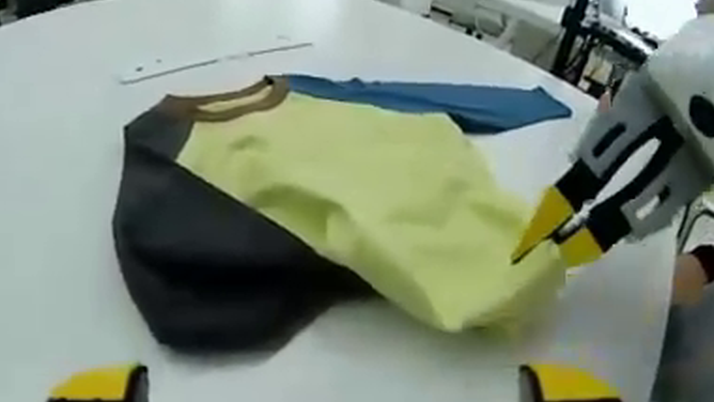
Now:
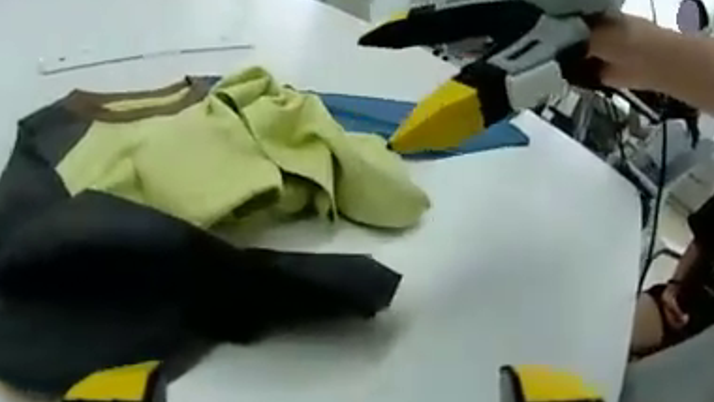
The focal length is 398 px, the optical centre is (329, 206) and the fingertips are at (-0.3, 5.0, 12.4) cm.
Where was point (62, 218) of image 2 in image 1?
[195, 206]
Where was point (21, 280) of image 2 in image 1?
[172, 259]
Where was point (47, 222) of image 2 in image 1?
[183, 209]
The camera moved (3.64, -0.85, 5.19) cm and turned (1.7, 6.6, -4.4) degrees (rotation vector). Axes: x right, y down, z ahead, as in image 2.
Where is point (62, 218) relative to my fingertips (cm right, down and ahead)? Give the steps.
In image 1: (195, 206)
Lens distortion: too large to triangulate
Estimated depth ≈ 16.2 cm
Right of the camera ≈ -13.0 cm
Down from the camera ≈ 0.6 cm
From the fingertips = (right, down, depth) − fingertips = (-13.0, 0.6, 16.2) − (-0.3, 5.0, 12.4) = (-12.7, -4.4, 3.8) cm
Would closing now pinch that exact spot? no
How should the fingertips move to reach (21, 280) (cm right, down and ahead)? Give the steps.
In image 1: (172, 259)
Lens distortion: too large to triangulate
Estimated depth ≈ 14.5 cm
Right of the camera ≈ -14.7 cm
Down from the camera ≈ 3.6 cm
From the fingertips = (right, down, depth) − fingertips = (-14.7, 3.6, 14.5) − (-0.3, 5.0, 12.4) = (-14.4, -1.4, 2.1) cm
Would closing now pinch that exact spot? no
